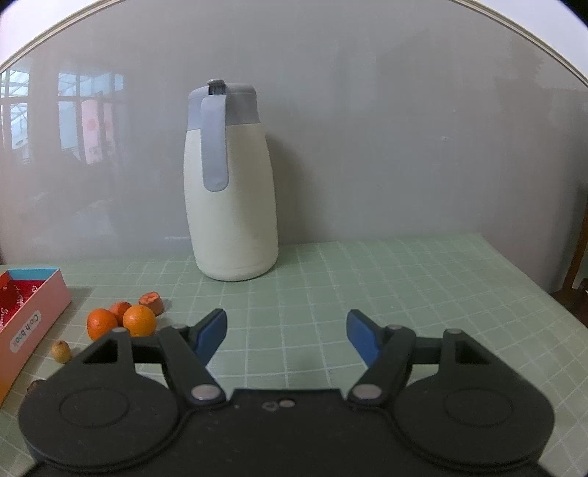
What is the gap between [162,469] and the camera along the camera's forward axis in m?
0.03

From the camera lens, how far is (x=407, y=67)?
1.223 ft

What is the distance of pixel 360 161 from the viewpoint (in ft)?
1.45

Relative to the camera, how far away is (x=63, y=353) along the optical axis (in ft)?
0.69

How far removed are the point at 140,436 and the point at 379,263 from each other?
15.88 inches

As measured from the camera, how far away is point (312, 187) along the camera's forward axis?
458 millimetres

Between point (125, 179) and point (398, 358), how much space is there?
0.51 meters

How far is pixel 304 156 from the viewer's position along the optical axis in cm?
43.6

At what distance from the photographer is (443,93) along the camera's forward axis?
0.39 meters

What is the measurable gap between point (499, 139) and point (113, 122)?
77.7cm

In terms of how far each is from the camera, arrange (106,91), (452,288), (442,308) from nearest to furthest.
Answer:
(442,308) < (452,288) < (106,91)

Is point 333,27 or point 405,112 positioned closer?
point 333,27

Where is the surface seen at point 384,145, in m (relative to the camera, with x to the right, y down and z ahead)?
(0.169, -0.182, 0.433)

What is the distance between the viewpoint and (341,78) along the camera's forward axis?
1.257ft

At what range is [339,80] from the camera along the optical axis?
384mm

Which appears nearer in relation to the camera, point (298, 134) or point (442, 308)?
point (442, 308)

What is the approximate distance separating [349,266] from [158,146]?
37.4cm

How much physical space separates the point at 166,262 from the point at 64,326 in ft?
0.68

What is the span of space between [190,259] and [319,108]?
13.02 inches

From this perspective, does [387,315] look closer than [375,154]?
Yes

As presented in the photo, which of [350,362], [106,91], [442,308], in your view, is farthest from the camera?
[106,91]

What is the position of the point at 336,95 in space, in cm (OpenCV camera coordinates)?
(8.0, -25.4, 39.6)

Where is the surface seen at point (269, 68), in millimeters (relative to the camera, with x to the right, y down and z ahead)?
(-29, -294, 372)
